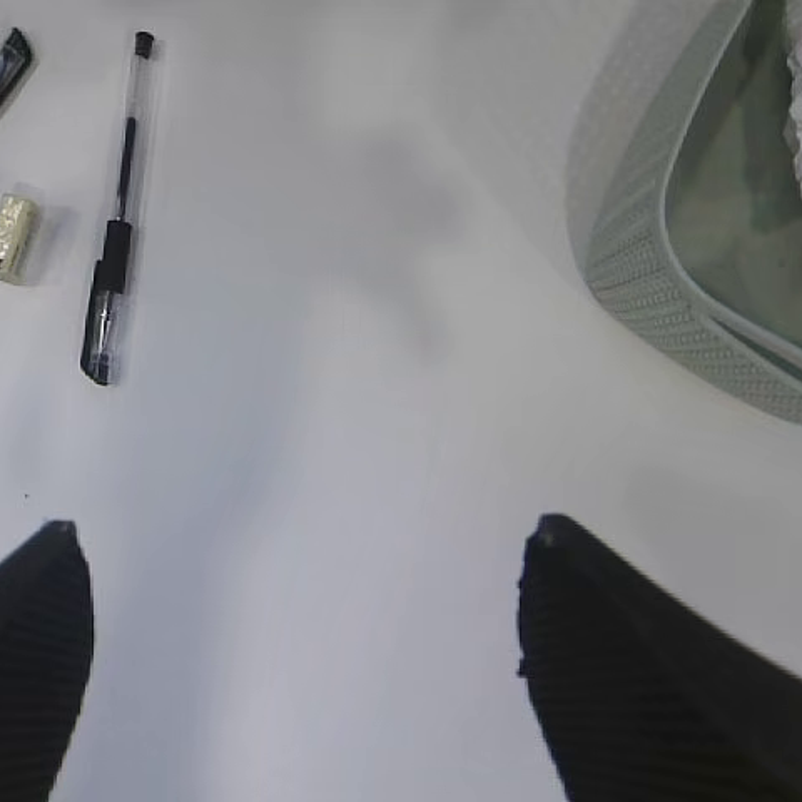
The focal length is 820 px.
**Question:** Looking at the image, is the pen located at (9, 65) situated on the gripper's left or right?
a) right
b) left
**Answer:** b) left

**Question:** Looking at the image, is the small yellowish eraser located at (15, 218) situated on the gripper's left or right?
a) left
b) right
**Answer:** a) left

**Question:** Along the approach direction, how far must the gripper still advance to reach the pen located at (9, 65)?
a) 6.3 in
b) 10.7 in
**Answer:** b) 10.7 in

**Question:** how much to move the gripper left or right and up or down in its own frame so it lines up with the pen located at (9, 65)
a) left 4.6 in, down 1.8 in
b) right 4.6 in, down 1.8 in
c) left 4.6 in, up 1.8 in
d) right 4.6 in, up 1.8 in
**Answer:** c) left 4.6 in, up 1.8 in

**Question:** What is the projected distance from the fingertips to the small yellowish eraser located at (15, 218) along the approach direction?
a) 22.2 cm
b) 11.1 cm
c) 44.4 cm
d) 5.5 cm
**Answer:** a) 22.2 cm

